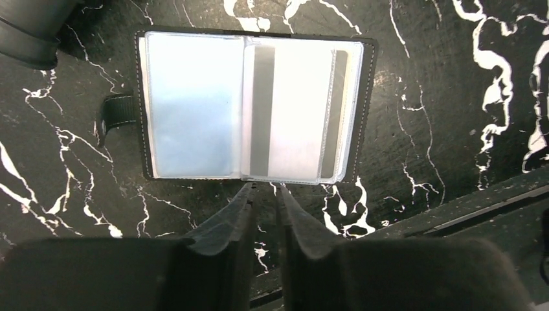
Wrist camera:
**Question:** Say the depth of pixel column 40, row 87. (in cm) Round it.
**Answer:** 18

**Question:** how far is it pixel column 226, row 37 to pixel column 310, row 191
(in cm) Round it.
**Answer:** 13

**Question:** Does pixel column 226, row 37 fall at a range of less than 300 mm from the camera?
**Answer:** yep

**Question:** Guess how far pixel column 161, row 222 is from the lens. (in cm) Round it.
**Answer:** 22

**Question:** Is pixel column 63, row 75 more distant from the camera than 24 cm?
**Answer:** nope

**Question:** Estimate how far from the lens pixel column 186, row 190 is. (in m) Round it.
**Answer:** 0.21

